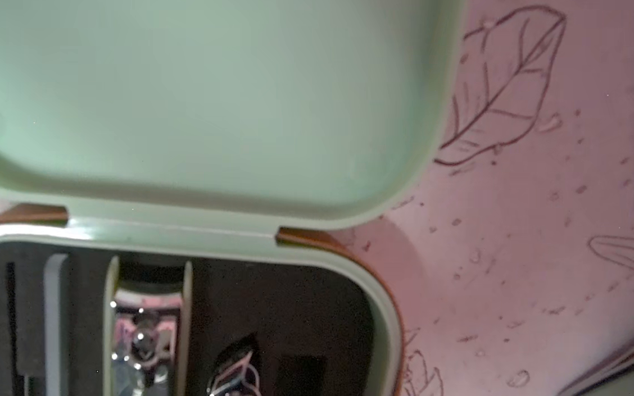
Estimate how far the spot at [159, 276] lies from the spot at [116, 388] in the physical scene. Answer in cm.
2.5 centimetres
Give me the range from the camera to the spot at [612, 318]. Answer in cm.
13.3 centimetres
depth of the spot at [116, 388]
Answer in cm.
7.2 centimetres
